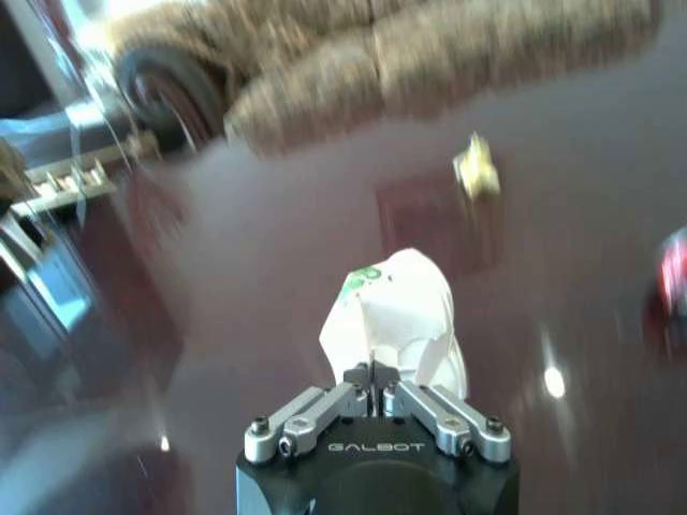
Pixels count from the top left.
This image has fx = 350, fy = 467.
Depth to the surface at (603,358), please. Give it in inches. No need to be exact.
=> 10 inches.
need distance the surface at (384,151) to the crumpled white tissue at (399,323)
Give it in inches. No need to be exact.
=> 16 inches.
Camera-to-crumpled white tissue at (399,323) range? Give it in inches. No need to be exact.
=> 9 inches.
Which is more close to camera, the surface at (4,201) or the surface at (74,120)?
=> The surface at (4,201).
Work out how far the surface at (205,303) is from the surface at (250,23). Give it in inches. No need to be exact.
=> 44 inches.
please estimate depth for the surface at (250,23)
Give it in inches. No need to be exact.
=> 51 inches.
depth from camera for the surface at (344,84)
Give it in inches. No need to be exact.
=> 44 inches.
